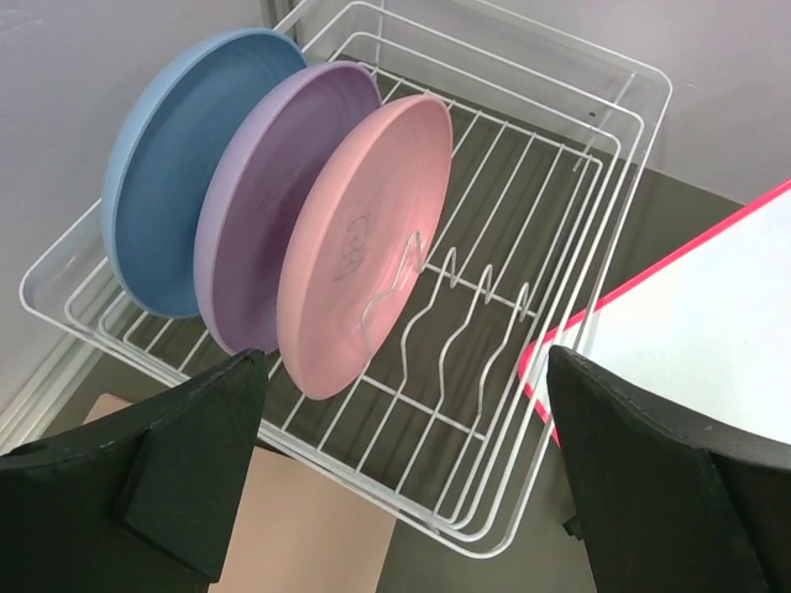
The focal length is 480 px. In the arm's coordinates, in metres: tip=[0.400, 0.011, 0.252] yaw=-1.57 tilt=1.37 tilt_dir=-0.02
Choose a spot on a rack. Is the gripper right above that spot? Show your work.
Rack: pixel (435, 435)
Spot straight below the gripper: (372, 473)
Gap right in the image ≈ 0.046 m
Gap up in the image ≈ 0.028 m
Image right, in the arm's axes = (cos(yaw), sin(yaw)) = (cos(-1.57), sin(-1.57)) = (0.001, -1.000)
Image up, in the arm's axes = (-sin(yaw), cos(yaw)) = (1.000, 0.001)
Move = gap right × image right + gap up × image up = 0.046 × (0.001, -1.000) + 0.028 × (1.000, 0.001) = (0.028, -0.046) m
New position = tip + move = (0.400, 0.011) + (0.028, -0.046) = (0.428, -0.035) m
Length of the move = √(0.028² + (-0.046)²) = 0.054 m
Lined up (within 0.02 m)? 0.054 ≥ 0.02, so no
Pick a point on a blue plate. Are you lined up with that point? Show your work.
Blue plate: pixel (182, 122)
Spot straight below the gripper: (372, 473)
Gap right in the image ≈ -0.118 m
Gap up in the image ≈ 0.154 m
Image right, in the arm's axes = (cos(yaw), sin(yaw)) = (cos(-1.57), sin(-1.57)) = (0.001, -1.000)
Image up, in the arm's axes = (-sin(yaw), cos(yaw)) = (1.000, 0.001)
Move = gap right × image right + gap up × image up = -0.118 × (0.001, -1.000) + 0.154 × (1.000, 0.001) = (0.154, 0.118) m
New position = tip + move = (0.400, 0.011) + (0.154, 0.118) = (0.554, 0.129) m
Length of the move = √(0.154² + 0.118²) = 0.194 m
Lined up (within 0.02 m)? 0.194 ≥ 0.02, so no
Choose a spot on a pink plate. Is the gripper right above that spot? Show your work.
Pink plate: pixel (377, 192)
Spot straight below the gripper: (372, 473)
Gap right in the image ≈ -0.008 m
Gap up in the image ≈ 0.154 m
Image right, in the arm's axes = (cos(yaw), sin(yaw)) = (cos(-1.57), sin(-1.57)) = (0.001, -1.000)
Image up, in the arm's axes = (-sin(yaw), cos(yaw)) = (1.000, 0.001)
Move = gap right × image right + gap up × image up = -0.008 × (0.001, -1.000) + 0.154 × (1.000, 0.001) = (0.154, 0.008) m
New position = tip + move = (0.400, 0.011) + (0.154, 0.008) = (0.554, 0.019) m
Length of the move = √(0.154² + 0.008²) = 0.154 m
Lined up (within 0.02 m)? 0.154 ≥ 0.02, so no
